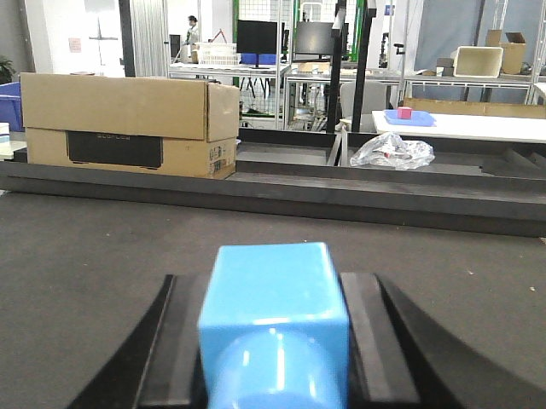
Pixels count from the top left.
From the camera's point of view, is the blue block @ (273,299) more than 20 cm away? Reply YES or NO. NO.
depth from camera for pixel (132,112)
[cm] 95.1
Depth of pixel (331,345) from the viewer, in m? 0.083
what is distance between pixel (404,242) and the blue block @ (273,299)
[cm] 78.9
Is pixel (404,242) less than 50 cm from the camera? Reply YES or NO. NO.
